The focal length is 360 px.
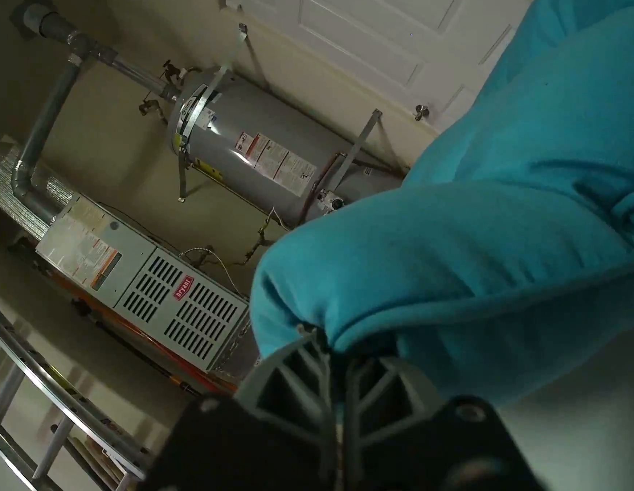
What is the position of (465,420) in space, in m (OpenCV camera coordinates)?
(0.030, 0.036, 0.069)

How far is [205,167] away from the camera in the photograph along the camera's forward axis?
6.704ft

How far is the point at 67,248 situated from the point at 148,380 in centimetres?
75.6

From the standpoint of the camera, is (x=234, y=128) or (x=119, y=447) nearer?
(x=119, y=447)

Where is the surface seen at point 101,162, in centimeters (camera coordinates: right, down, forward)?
(-150.0, -57.2, 236.6)

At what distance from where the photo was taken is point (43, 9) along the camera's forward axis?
174.7cm

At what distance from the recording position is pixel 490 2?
1014mm

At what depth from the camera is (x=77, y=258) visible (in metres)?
1.553

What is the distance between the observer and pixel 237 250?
2328 millimetres

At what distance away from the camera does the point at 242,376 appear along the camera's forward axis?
5.572ft

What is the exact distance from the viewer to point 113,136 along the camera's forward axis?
2414 mm

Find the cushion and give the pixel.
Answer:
(582, 193)

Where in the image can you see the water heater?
(260, 148)

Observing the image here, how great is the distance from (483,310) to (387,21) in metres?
1.561

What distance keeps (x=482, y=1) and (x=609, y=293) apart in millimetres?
1319

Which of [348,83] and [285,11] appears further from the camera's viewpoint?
[348,83]

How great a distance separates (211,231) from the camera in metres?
2.343

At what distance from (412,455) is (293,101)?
227.6 cm

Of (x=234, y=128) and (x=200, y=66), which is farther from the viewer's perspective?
(x=200, y=66)
